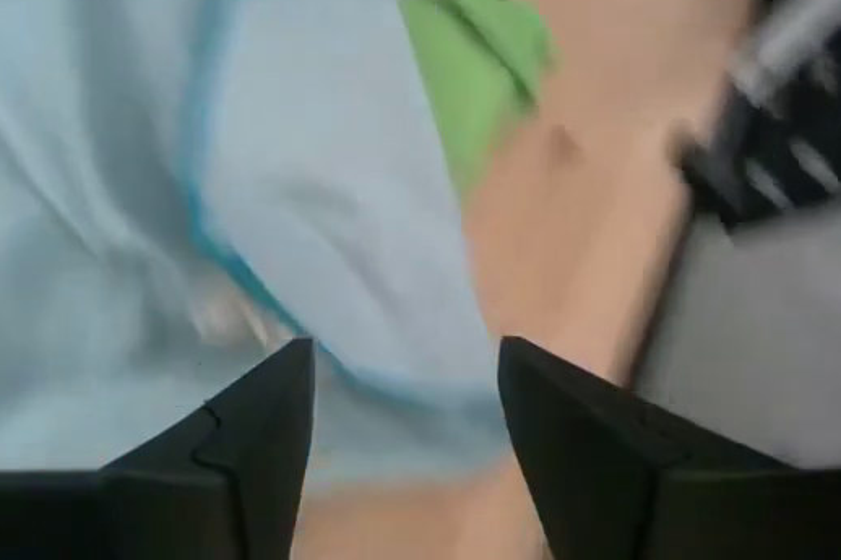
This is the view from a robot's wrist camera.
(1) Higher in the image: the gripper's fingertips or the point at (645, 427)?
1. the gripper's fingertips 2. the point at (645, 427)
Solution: 1
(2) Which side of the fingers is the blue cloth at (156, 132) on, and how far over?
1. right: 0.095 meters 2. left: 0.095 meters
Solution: 2
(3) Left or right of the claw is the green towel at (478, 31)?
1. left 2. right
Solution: 2
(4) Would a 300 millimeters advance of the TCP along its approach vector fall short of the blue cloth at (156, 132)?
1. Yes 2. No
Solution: 2
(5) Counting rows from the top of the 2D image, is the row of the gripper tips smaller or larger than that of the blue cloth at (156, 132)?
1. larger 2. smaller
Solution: 1
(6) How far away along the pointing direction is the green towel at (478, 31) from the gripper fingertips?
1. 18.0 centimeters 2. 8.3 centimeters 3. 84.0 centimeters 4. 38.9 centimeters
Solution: 1
